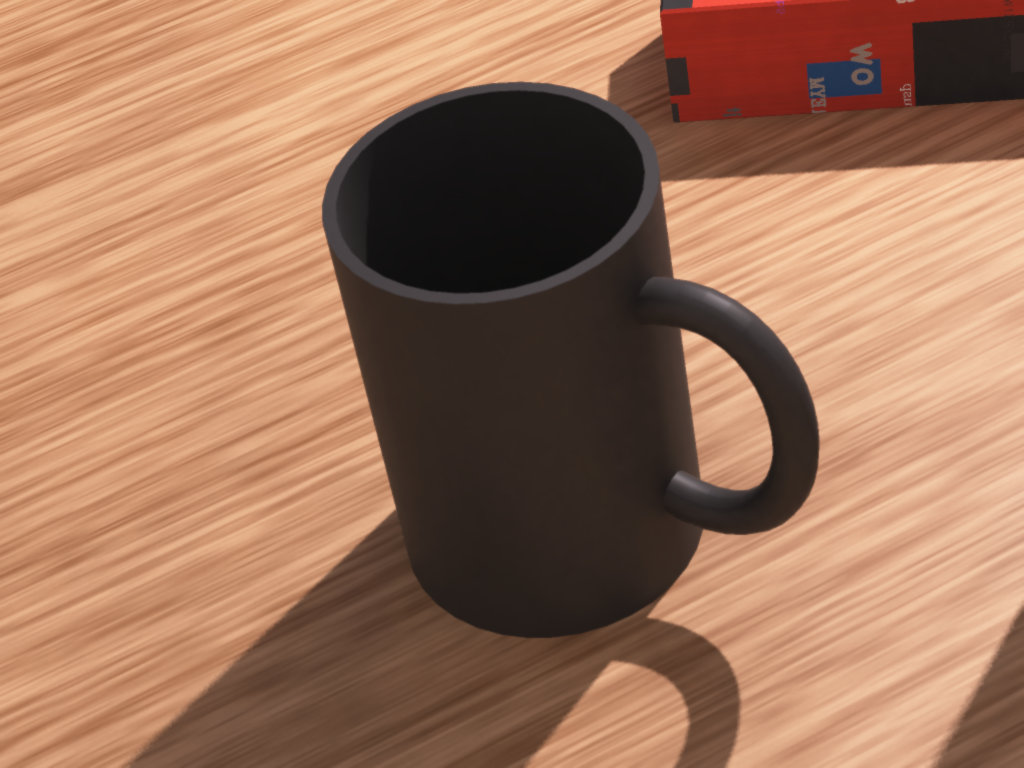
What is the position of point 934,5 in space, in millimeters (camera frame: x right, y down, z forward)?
(111, -99, 660)

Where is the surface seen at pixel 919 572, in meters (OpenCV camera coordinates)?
(0.092, 0.042, 0.567)

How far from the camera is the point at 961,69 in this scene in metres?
0.67

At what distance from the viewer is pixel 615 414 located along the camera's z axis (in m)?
0.53

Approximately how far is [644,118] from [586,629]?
0.603ft

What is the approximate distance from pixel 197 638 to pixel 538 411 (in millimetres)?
115

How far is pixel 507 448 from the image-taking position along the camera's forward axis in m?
0.53

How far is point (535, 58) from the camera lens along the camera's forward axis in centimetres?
72.5

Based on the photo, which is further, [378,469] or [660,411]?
[378,469]

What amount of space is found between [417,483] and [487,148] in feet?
0.25

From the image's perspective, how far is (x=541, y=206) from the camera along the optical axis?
1.864 feet

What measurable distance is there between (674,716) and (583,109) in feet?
0.44

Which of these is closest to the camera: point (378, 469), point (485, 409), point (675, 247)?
point (485, 409)

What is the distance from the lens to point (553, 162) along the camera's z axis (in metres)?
0.56

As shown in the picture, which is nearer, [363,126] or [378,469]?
[378,469]

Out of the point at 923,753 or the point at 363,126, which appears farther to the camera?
the point at 363,126

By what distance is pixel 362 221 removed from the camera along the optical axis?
54.5 centimetres

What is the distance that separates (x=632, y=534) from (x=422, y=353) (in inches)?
2.86

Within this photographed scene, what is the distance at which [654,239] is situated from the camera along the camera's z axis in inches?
20.33

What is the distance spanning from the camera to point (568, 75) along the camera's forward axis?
717 millimetres

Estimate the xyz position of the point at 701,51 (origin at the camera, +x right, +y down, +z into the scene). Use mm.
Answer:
(51, -89, 676)

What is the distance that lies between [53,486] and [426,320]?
6.33 inches

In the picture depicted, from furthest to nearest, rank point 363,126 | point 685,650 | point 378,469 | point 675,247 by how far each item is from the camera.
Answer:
point 363,126
point 675,247
point 378,469
point 685,650
